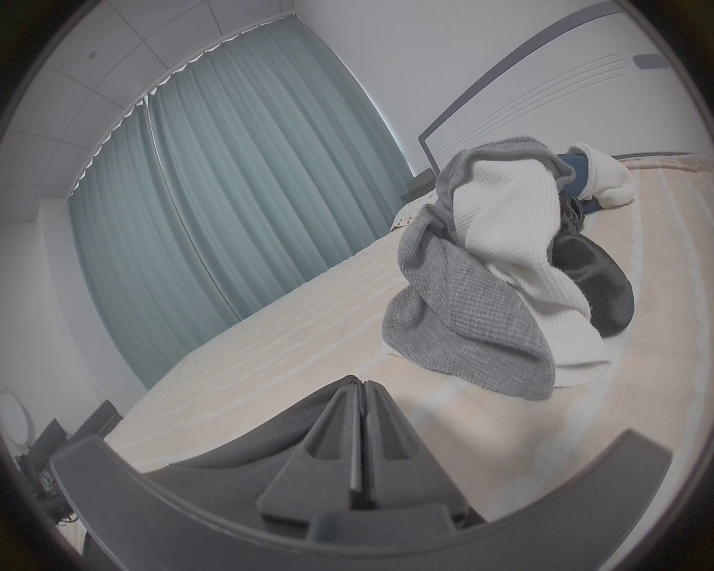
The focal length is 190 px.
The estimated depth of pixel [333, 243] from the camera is 1.34 m.
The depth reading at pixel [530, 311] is 0.09 m.
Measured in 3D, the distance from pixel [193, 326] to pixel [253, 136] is 1.52 m.
